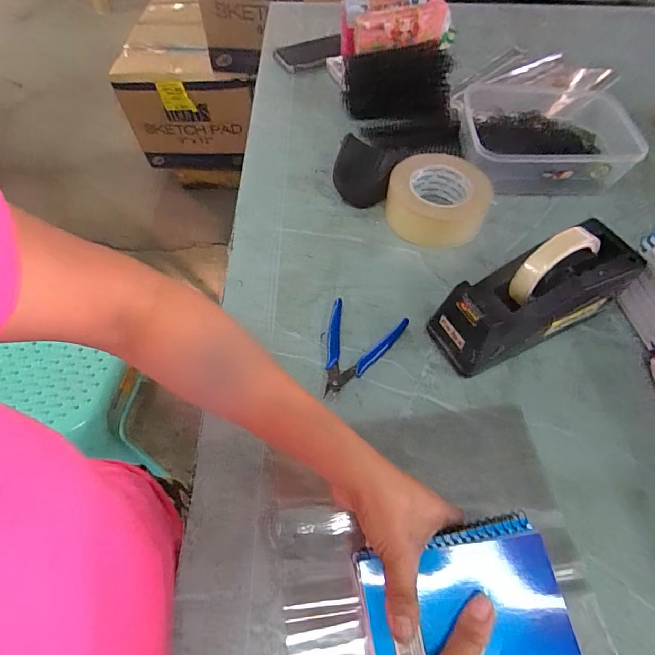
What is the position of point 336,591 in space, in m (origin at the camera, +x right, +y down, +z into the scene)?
(0.007, 0.219, 0.348)

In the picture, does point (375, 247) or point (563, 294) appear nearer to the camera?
point (563, 294)

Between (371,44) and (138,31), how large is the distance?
1408 millimetres

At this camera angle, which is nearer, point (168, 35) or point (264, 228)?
point (264, 228)

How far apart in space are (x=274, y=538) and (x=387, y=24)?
0.766m

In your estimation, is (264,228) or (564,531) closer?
(564,531)

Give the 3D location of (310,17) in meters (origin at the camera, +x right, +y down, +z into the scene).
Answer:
(-0.040, -0.714, 0.966)

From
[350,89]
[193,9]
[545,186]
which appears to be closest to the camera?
[545,186]

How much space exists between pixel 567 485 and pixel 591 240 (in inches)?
9.31

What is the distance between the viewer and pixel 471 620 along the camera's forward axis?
273 millimetres

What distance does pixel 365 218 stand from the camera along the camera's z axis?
23.01 inches

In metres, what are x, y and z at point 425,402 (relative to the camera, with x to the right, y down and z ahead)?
(0.103, 0.079, 0.440)

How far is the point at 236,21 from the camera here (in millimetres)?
1334

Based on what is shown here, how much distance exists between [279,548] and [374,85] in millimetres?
708

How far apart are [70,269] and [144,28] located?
187.2 cm

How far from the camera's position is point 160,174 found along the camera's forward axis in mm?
1855

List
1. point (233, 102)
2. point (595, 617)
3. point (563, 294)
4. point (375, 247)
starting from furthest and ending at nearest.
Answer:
point (233, 102) → point (375, 247) → point (563, 294) → point (595, 617)

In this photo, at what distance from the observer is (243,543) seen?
367 millimetres

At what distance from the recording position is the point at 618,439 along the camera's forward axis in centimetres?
42.6

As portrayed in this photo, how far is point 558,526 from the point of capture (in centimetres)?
37.9

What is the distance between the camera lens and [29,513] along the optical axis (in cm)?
17.8

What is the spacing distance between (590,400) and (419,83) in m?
0.570

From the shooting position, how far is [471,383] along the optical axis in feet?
1.481
